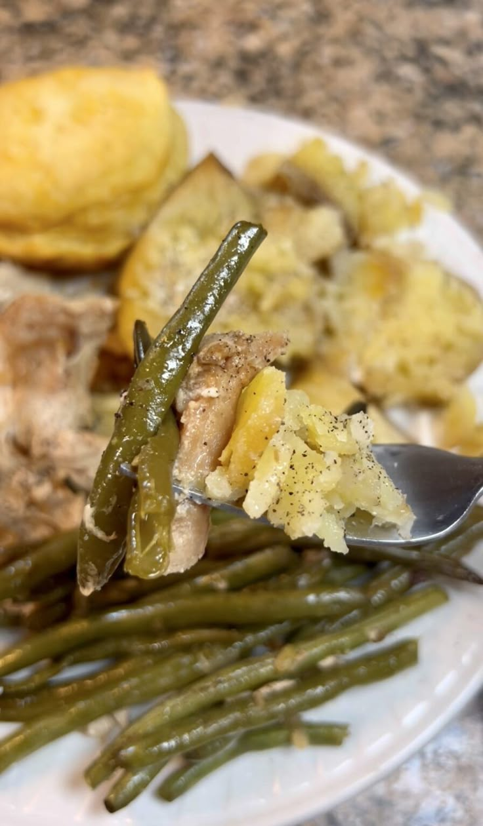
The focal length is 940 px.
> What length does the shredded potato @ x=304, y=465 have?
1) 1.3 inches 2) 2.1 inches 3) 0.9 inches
1
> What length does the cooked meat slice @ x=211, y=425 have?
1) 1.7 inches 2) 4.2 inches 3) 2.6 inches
1
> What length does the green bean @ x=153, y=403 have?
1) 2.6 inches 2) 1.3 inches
1
